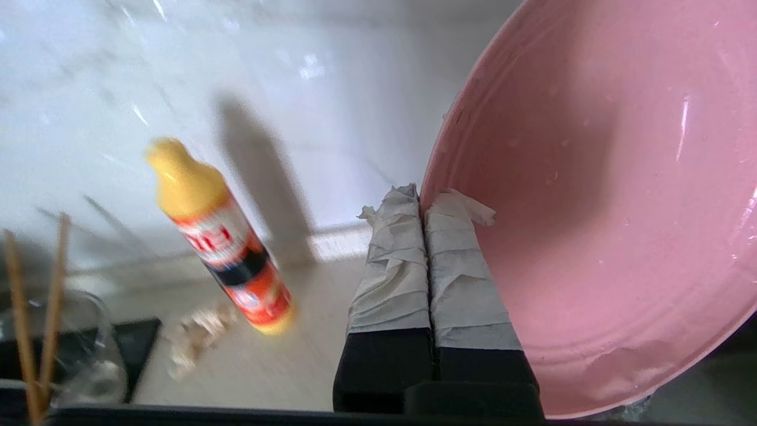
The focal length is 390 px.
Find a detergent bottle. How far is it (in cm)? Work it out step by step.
Position in the image: (222, 242)
Edge pixels: (196, 252), (244, 215)
Size in the image = √((244 − 196)² + (252 − 215)²) = 61 px
Actual size ≈ 5.3 cm
Distance from the camera = focal length × actual size ÷ size in the image = 390 × 5.3 ÷ 61 = 33.9 cm
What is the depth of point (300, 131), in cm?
41.7
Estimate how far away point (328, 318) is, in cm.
44.8
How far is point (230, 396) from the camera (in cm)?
39.5
